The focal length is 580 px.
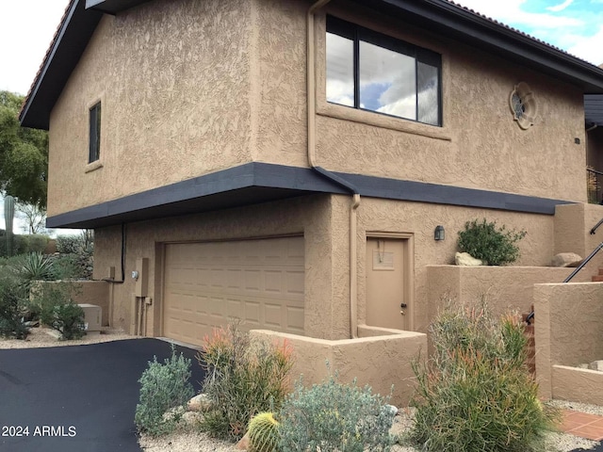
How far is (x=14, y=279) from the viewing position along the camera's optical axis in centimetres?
1430

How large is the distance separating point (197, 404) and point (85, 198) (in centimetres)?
886

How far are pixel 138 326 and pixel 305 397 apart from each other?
34.1ft

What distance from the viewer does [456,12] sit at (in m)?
9.84

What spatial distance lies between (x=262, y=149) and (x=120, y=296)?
8.85 metres

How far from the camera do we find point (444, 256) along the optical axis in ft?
33.7

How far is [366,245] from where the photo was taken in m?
9.31

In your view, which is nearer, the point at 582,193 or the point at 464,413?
the point at 464,413

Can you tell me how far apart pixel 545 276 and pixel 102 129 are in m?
9.93

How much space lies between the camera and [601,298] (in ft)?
28.3

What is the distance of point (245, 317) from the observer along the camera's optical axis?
10938mm

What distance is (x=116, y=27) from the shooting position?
42.0 feet

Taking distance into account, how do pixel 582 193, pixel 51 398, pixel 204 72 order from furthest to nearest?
1. pixel 582 193
2. pixel 204 72
3. pixel 51 398

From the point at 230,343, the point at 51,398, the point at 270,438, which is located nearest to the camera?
the point at 270,438

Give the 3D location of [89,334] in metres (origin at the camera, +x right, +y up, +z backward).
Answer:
(-5.21, -2.67, -14.15)

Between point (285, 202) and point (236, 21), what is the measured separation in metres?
2.93

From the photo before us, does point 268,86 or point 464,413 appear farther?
point 268,86

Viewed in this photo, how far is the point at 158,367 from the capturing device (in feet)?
21.3

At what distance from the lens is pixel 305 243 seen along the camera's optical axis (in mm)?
9094

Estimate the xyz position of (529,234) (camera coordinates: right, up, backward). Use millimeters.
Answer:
(4708, -166, -11930)

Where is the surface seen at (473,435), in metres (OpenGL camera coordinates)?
(1.58, -1.92, -5.29)

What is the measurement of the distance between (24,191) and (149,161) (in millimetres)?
24672

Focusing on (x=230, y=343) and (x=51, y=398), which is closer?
(x=230, y=343)
